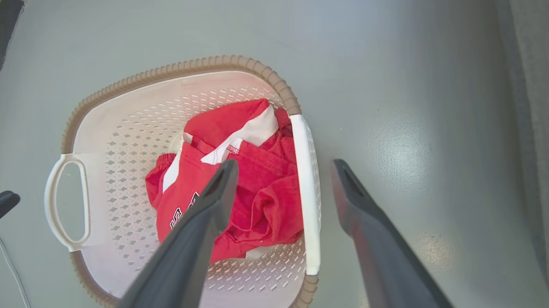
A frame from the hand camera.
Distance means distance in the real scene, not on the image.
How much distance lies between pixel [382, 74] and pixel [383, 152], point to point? 0.089 meters
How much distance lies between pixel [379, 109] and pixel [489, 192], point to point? 0.135 meters
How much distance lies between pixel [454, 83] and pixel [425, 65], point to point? 0.034 meters
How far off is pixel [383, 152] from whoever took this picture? 0.256 meters
